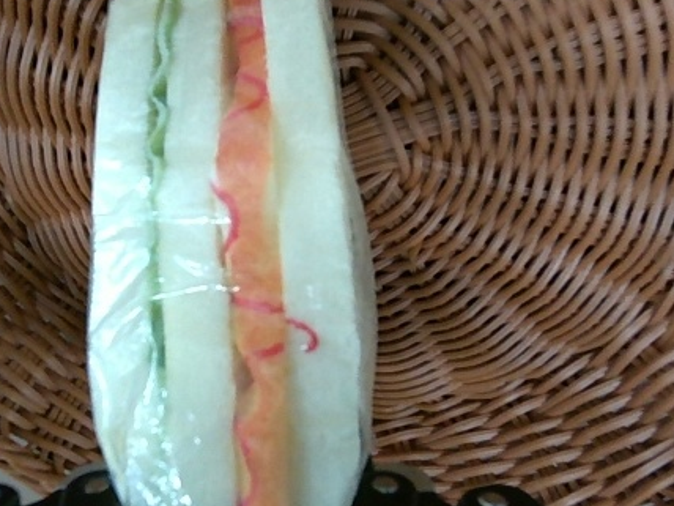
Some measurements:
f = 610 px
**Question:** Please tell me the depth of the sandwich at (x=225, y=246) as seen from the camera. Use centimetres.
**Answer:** 11.0

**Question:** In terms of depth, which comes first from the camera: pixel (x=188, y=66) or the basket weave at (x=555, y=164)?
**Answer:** pixel (x=188, y=66)

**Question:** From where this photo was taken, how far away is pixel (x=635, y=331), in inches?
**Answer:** 7.7

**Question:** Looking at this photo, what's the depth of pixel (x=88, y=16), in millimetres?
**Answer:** 158

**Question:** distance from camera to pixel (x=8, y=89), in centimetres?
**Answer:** 16.9

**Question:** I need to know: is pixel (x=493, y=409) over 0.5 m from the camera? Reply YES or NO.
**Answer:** NO

